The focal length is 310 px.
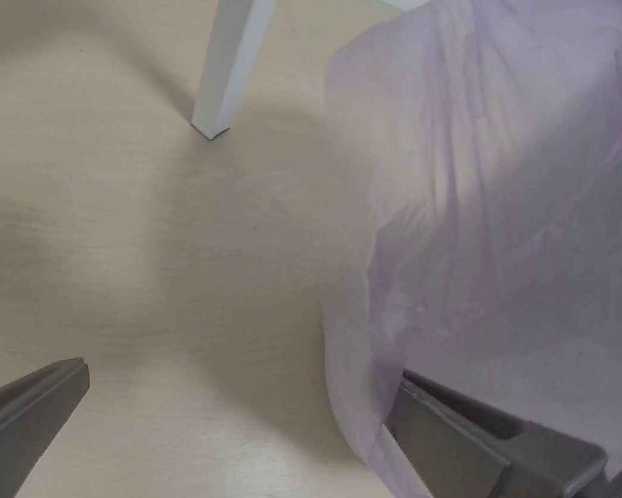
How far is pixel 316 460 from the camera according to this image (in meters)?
0.19

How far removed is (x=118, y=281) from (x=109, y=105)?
6.01 inches

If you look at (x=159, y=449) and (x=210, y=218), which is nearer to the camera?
(x=159, y=449)

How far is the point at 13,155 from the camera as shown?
14.6cm

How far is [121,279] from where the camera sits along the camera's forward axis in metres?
0.17

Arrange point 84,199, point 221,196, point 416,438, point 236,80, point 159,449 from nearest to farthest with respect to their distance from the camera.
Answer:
point 416,438 → point 159,449 → point 84,199 → point 236,80 → point 221,196

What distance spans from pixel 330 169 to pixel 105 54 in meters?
0.25

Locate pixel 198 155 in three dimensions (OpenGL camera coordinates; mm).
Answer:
(-86, 74, -223)

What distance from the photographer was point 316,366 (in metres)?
0.21

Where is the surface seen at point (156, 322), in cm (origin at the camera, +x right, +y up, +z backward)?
(-9.0, -4.7, -16.8)

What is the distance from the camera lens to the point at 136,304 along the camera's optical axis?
0.17m

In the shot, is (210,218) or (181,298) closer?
(181,298)

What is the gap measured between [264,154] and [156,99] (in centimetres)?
10.8

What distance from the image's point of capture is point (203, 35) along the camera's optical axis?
11.10 inches

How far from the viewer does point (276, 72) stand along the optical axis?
309 mm

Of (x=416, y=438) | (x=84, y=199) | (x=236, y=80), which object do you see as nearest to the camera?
(x=416, y=438)

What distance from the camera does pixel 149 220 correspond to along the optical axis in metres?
0.19

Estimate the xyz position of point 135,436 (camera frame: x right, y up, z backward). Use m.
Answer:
(-0.091, -0.110, -0.141)

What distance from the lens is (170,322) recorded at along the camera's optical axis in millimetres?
173

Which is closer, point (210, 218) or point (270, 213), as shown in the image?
point (210, 218)

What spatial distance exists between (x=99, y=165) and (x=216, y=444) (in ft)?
0.67

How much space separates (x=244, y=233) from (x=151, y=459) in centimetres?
15.9

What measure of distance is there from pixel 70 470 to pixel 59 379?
11.7 cm
